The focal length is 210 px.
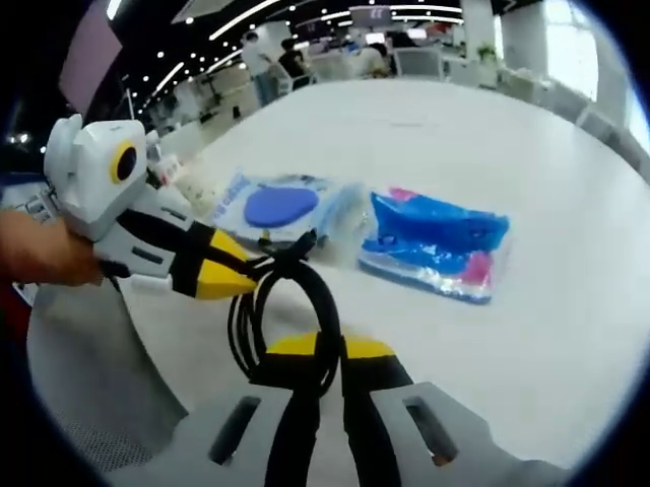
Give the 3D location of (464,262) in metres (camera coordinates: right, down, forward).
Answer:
(0.119, 0.020, 0.162)

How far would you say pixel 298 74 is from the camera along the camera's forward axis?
2198 millimetres

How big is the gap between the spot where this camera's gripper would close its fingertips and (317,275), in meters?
0.04

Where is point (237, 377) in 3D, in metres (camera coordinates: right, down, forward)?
(-0.081, 0.122, 0.149)

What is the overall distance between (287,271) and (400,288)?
3.74 inches

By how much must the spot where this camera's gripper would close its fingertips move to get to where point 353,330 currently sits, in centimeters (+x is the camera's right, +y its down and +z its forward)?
(0.8, 1.7, 3.3)

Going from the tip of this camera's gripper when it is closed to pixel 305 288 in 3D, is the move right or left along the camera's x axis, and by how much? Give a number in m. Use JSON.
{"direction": "left", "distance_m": 0.029}

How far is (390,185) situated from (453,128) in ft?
0.81

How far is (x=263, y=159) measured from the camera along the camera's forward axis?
15.89 inches

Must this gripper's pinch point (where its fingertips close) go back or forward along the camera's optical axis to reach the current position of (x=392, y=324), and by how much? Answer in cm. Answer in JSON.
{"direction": "forward", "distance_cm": 2.8}

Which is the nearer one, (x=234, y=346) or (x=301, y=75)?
(x=234, y=346)

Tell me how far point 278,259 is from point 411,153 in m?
0.27

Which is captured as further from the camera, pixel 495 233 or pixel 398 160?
pixel 398 160

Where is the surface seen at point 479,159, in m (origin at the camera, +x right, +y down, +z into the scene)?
(0.238, -0.127, 0.262)

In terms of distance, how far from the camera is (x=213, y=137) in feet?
11.32

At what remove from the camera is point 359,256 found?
193mm

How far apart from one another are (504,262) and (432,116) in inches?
15.51

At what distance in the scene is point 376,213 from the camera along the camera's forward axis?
0.19 meters

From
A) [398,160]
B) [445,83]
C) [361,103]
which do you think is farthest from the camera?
[445,83]

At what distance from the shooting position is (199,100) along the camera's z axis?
3639 mm

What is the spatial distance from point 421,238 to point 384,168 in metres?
0.15

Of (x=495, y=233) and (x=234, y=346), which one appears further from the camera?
(x=234, y=346)

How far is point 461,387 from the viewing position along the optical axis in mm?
107

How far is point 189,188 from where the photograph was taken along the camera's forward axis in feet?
0.95

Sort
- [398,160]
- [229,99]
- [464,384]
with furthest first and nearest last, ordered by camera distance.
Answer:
[229,99]
[398,160]
[464,384]

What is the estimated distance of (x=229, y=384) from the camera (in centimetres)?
14.6

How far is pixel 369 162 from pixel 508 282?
24.8 cm
